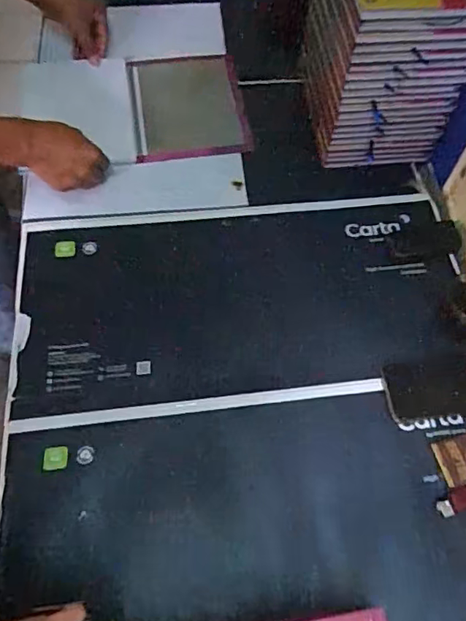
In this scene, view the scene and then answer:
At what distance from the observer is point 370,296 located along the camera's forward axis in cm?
78.6

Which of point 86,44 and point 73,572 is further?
point 86,44

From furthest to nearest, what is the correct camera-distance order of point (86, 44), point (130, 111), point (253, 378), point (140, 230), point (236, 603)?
1. point (130, 111)
2. point (86, 44)
3. point (140, 230)
4. point (253, 378)
5. point (236, 603)

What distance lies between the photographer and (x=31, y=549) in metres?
0.602

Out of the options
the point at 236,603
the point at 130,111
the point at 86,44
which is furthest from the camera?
the point at 130,111

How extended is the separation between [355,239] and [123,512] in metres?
0.503

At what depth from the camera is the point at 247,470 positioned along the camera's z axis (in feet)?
2.110

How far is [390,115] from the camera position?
0.806 m

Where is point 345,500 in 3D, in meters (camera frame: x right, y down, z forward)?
(0.134, 0.225, 0.627)

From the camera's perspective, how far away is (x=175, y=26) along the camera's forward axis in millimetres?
1001

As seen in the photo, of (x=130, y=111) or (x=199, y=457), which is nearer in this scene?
(x=199, y=457)

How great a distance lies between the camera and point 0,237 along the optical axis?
0.838 metres

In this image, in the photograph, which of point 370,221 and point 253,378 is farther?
point 370,221

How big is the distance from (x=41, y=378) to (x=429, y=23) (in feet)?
2.211

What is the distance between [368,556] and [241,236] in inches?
18.44

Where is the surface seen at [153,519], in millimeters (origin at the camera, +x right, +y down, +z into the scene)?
(-90, 240, 625)

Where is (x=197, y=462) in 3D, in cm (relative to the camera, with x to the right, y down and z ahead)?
(-4.1, 18.1, 64.3)

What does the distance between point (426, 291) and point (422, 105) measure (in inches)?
11.49

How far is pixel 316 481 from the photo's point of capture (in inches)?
25.04

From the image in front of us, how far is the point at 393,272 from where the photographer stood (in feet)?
2.604

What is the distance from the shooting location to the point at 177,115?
1.080 metres

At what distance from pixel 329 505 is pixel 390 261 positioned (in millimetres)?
372

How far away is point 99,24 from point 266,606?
2.955 ft
